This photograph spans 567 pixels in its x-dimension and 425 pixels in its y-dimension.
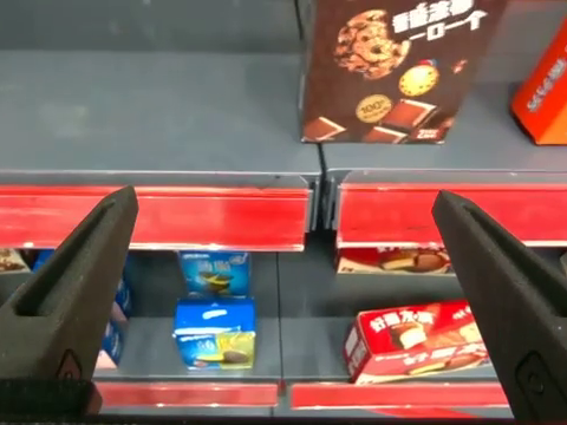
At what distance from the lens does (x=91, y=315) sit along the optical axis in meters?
0.085

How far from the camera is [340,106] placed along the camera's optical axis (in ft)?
0.722

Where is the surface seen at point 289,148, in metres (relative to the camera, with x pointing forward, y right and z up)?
(0.237, 0.003, 0.040)

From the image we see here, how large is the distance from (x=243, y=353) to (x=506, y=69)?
15.88 inches

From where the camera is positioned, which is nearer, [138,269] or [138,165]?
[138,165]

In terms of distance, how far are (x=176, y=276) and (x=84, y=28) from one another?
365mm

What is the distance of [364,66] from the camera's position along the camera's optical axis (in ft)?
0.661

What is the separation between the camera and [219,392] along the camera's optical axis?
0.506 m

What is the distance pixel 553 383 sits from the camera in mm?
75

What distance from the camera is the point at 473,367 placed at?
1.741ft

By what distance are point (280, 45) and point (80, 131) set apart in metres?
0.169

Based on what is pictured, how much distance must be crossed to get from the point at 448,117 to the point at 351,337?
1.144ft

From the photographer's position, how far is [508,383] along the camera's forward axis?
0.089 m

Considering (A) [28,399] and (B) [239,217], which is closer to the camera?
(A) [28,399]

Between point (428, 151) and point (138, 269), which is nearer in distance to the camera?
point (428, 151)

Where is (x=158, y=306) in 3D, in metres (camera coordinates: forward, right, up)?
(0.549, -0.182, -0.137)

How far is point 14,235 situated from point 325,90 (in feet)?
0.665

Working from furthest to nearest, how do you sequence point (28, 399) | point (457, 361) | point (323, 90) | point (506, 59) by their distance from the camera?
point (457, 361)
point (506, 59)
point (323, 90)
point (28, 399)

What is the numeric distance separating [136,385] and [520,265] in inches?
20.08

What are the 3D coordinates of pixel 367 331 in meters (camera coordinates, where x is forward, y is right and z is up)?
(0.463, 0.099, -0.141)

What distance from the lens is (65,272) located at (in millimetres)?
84

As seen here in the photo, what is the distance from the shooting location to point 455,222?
11.1cm

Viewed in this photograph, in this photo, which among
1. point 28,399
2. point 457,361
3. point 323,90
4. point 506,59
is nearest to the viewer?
point 28,399
